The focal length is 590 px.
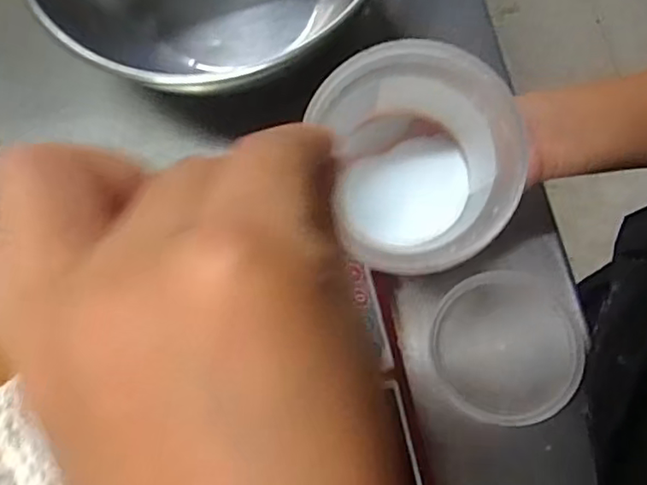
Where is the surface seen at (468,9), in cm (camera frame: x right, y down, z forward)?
(13.5, -21.5, 54.2)

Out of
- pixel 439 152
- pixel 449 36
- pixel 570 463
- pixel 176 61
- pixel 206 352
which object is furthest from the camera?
pixel 449 36

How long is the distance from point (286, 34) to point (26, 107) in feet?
0.782

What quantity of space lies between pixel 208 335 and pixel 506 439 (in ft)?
1.227

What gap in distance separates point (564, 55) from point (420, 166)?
1313 mm

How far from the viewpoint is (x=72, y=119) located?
53.2cm

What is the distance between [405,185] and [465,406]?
0.563 feet

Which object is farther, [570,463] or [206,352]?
[570,463]

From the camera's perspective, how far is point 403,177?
337 millimetres

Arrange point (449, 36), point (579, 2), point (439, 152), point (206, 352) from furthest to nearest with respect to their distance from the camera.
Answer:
point (579, 2), point (449, 36), point (439, 152), point (206, 352)

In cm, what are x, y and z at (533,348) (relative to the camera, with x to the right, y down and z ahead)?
(15.1, 7.6, 41.8)

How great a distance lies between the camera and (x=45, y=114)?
53.4cm

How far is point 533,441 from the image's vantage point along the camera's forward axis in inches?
15.98

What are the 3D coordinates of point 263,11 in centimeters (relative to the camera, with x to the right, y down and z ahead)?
(-5.2, -20.1, 51.8)

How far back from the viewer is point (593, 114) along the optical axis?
0.342m

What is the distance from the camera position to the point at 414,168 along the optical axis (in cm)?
33.7

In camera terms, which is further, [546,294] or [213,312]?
[546,294]

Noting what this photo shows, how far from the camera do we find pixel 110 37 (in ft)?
1.550

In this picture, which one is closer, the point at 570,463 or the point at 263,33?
the point at 570,463

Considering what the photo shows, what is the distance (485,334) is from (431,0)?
30.5 centimetres

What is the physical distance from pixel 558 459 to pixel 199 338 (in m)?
0.387

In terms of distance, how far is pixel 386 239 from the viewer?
0.330 m

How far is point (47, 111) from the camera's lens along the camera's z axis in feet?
1.749
